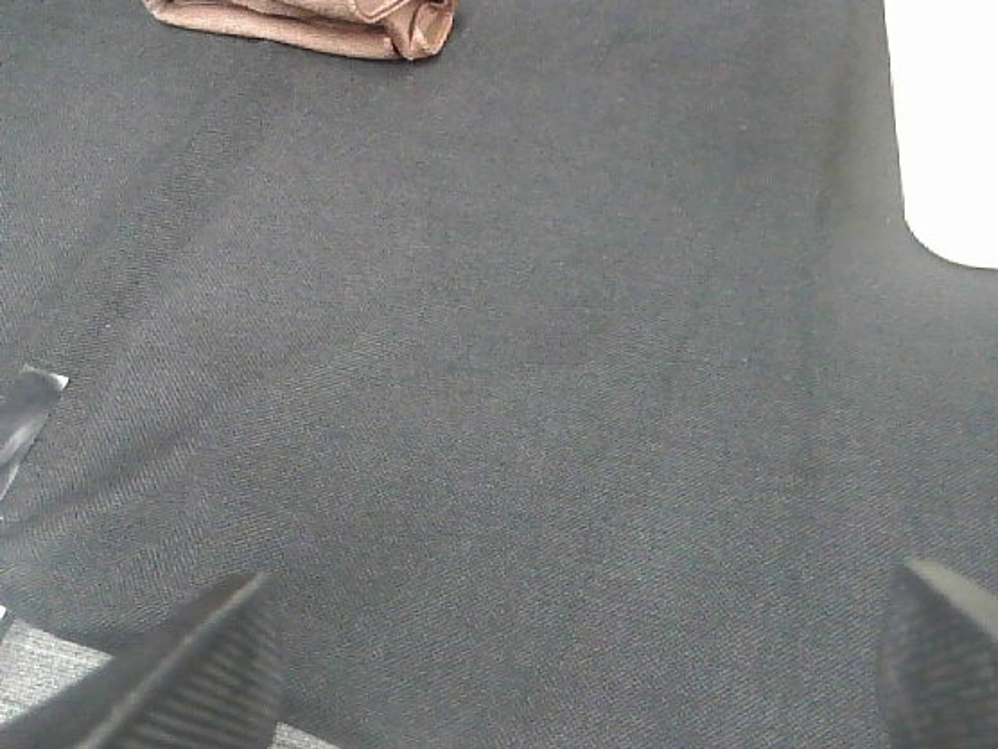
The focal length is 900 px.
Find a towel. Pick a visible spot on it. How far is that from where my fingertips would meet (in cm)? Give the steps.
Where the fingertips would meet: at (576, 633), depth ~ 12.0 cm
Towel: at (307, 27), depth ~ 52.2 cm
Ahead = object depth - fingertip depth = 52.2 - 12.0 = 40.2 cm
Right of the fingertips ~ -15.4 cm
Down from the fingertips ~ -24.6 cm
Straight-line distance = sqrt(ahead**2 + right**2 + down**2) = sqrt(40.2**2 + (-15.4)**2 + (-24.6)**2) = 49.6 cm
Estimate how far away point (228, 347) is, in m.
0.407
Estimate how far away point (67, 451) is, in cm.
37.6
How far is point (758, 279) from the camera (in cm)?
43.3
